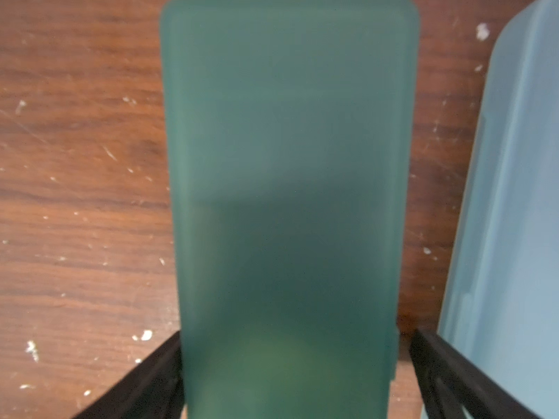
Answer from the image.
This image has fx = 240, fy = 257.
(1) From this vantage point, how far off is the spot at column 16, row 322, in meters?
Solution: 0.118 meters
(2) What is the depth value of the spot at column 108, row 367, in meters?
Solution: 0.116 meters
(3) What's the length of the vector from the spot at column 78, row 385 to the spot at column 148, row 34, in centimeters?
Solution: 15.2 centimeters
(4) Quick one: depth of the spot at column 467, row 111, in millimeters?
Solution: 87 millimeters
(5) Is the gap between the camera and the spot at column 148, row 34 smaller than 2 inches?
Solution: no
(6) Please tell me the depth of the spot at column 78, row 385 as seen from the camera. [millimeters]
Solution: 119 millimeters
